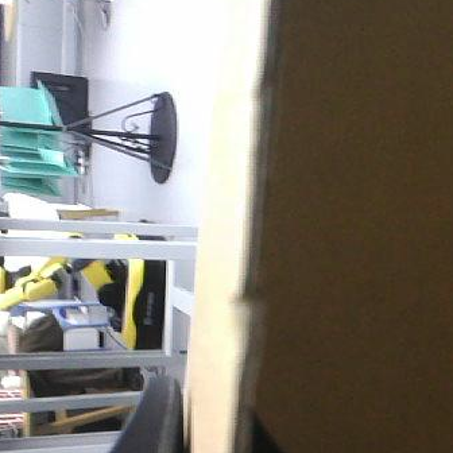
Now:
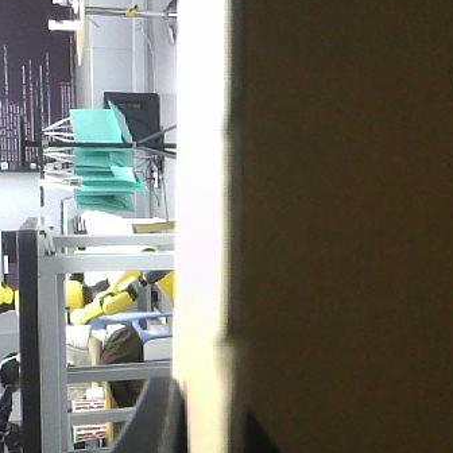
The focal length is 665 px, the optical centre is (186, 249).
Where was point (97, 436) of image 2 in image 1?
[13, 426]
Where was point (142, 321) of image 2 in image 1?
[62, 310]
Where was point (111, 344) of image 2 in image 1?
[31, 332]
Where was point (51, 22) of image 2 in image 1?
out of view
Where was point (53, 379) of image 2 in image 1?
out of view
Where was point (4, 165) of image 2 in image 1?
out of view
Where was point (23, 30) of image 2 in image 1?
out of view
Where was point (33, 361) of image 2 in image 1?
out of view
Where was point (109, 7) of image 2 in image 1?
out of view
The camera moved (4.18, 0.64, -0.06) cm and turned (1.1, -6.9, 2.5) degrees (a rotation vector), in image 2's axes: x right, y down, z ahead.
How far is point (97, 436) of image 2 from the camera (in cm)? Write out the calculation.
Same point in image 1: (13, 426)
Lens distortion: small
With the camera's turn undone = (13, 426) rotated by (-1.1, 6.9, -2.5) degrees = (104, 441)
Parallax in x = 104 - 97 = 7 px, too small to triangulate
Depth ≈ 345.9 cm
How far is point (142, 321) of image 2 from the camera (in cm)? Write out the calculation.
Same point in image 1: (62, 310)
Lens distortion: small
With the camera's turn undone = (62, 310) rotated by (-1.1, 6.9, -2.5) degrees = (146, 325)
Parallax in x = 146 - 142 = 4 px, too small to triangulate
Depth ≈ 461.1 cm
